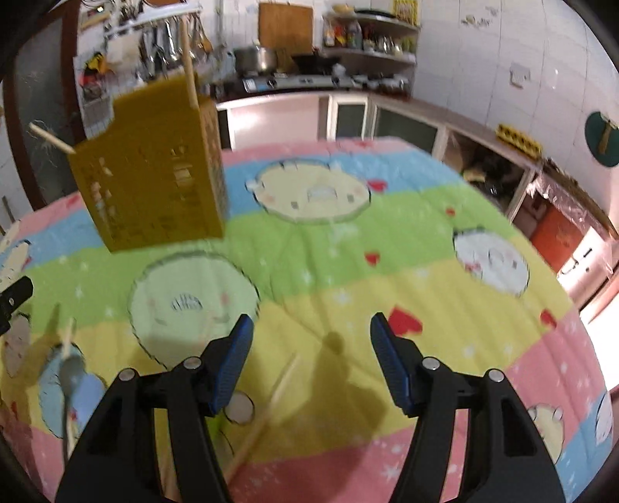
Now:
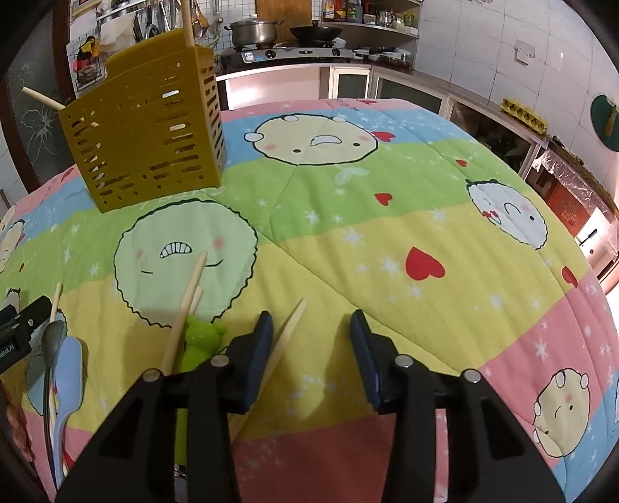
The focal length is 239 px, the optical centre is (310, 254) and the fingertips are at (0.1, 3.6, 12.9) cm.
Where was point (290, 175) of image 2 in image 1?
[288, 232]
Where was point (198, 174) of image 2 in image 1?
[203, 226]
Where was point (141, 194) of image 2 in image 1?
[149, 240]
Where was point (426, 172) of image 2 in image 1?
[414, 226]
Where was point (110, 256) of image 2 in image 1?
[124, 301]
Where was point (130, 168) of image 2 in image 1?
[139, 217]
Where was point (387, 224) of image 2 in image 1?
[373, 284]
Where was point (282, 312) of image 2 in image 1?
[280, 363]
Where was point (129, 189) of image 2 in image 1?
[137, 236]
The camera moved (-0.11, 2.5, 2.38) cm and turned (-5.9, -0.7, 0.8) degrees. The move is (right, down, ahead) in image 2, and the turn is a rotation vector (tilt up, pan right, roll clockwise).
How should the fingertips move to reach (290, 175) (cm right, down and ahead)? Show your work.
Match in image 1: (288, 232)
Lens distortion: too large to triangulate
Depth by eye ≈ 20.2 cm
Right of the camera ≈ -1.8 cm
Down from the camera ≈ -7.0 cm
Offset = (right, down, depth) - fingertips = (-1.8, -7.0, 20.2) - (0.1, 3.6, 12.9) = (-1.9, -10.6, 7.3) cm
If I closed now, would that point be between the fingertips? no
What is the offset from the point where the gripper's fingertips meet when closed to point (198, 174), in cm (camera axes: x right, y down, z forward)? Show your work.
Match in image 1: (203, 226)
Lens distortion: too large to triangulate
Depth by eye ≈ 18.9 cm
Right of the camera ≈ -10.0 cm
Down from the camera ≈ -7.1 cm
Offset = (right, down, depth) - fingertips = (-10.0, -7.1, 18.9) - (0.1, 3.6, 12.9) = (-10.1, -10.7, 6.0) cm
If I closed now, would that point be between the fingertips? no
